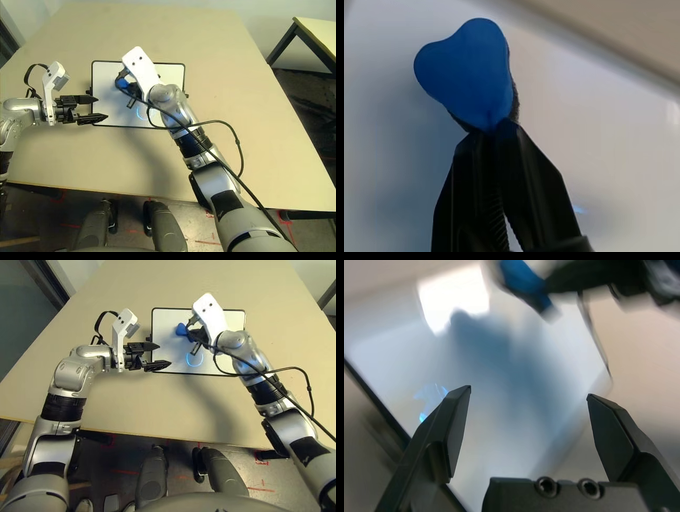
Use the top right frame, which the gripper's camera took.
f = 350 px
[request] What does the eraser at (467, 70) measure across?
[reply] It measures about 3.1 cm.
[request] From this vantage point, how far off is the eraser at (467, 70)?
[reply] It's 12.8 cm away.
